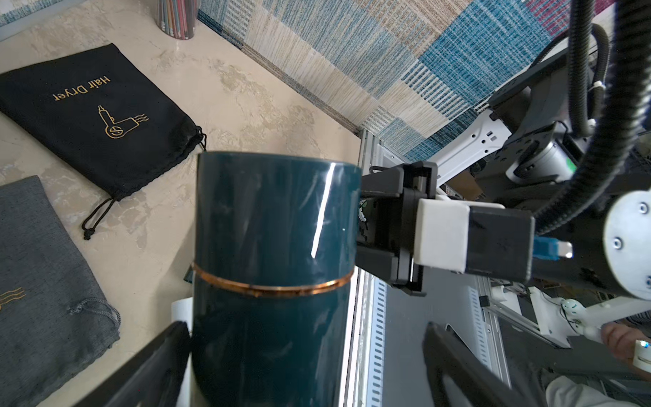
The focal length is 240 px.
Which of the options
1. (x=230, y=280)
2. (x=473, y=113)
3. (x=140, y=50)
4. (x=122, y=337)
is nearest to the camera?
(x=230, y=280)

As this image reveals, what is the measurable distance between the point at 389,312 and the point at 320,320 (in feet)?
1.75

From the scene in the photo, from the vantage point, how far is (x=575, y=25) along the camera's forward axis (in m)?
0.12

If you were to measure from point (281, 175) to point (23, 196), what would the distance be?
0.44 m

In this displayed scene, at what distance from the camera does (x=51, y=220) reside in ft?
0.96

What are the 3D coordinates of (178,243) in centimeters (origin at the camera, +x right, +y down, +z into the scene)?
(-24.0, 6.0, 37.5)

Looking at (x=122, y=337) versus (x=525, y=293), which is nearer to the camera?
(x=122, y=337)

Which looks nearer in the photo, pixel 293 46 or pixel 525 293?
pixel 293 46

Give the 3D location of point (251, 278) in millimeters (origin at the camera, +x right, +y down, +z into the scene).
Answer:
(-22, 21, 69)

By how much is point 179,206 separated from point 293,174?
0.41 metres

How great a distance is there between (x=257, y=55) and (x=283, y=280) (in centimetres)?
77.8

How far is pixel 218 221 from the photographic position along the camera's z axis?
0.07 meters

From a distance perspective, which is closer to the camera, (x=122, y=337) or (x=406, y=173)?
(x=406, y=173)

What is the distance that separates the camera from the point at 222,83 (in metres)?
0.55

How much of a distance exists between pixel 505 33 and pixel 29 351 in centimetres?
94.1

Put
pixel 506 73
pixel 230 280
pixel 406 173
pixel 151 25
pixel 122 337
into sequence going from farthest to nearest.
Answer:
pixel 506 73
pixel 151 25
pixel 122 337
pixel 406 173
pixel 230 280

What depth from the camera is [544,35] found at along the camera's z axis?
549mm

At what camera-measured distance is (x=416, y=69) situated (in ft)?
2.11

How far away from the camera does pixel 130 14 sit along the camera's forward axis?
48.3 cm

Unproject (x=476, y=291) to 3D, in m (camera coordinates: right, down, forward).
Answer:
(0.449, 0.247, 0.760)

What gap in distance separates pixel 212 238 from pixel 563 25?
78.6cm

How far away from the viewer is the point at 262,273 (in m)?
0.07

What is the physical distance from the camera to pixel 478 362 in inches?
3.12
